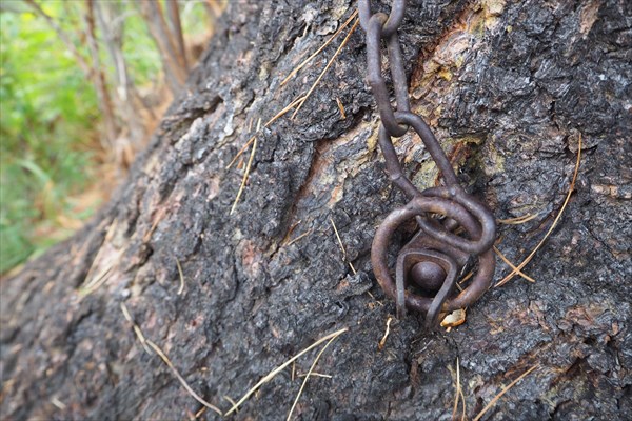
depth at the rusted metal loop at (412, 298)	407 mm
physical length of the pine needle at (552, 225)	88 mm
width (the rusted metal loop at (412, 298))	63 mm
